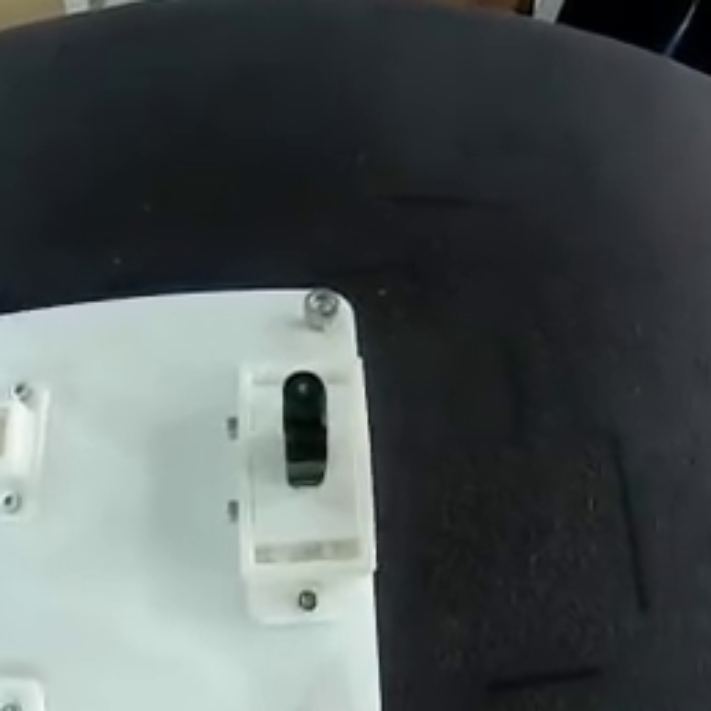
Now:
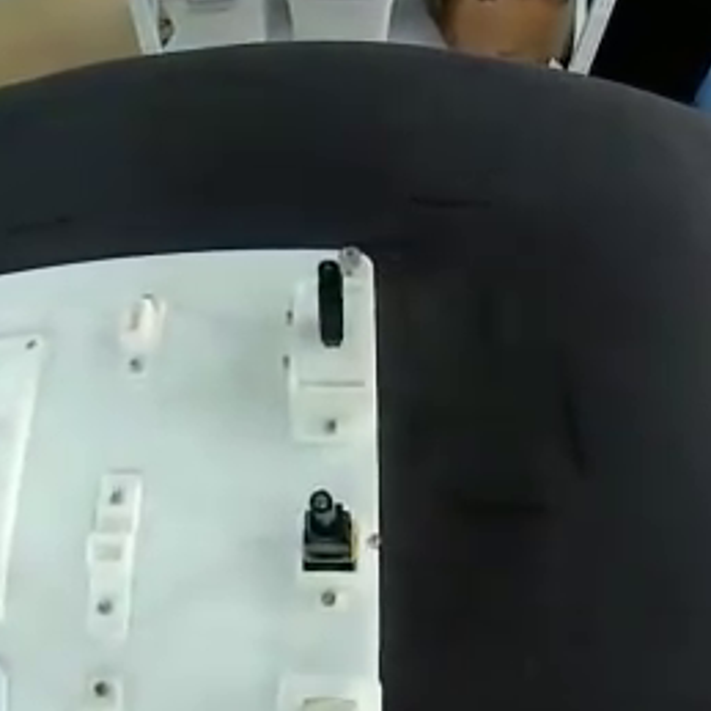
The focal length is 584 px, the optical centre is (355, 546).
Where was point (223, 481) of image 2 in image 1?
[155, 687]
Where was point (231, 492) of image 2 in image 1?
[169, 703]
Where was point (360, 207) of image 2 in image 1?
[324, 217]
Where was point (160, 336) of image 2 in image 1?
[43, 453]
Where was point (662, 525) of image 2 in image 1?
out of view
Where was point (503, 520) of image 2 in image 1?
[547, 695]
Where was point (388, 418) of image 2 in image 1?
[386, 562]
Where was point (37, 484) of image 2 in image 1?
out of view
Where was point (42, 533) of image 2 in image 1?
out of view
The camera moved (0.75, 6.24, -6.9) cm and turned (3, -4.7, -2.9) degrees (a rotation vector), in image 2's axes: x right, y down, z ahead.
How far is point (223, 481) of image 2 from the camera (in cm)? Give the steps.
In image 1: (155, 687)
Lens distortion: too large to triangulate
Depth ≈ 20.4 cm
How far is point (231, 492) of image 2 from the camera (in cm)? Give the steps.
In image 1: (169, 703)
Lens distortion: too large to triangulate
Depth ≈ 20.3 cm
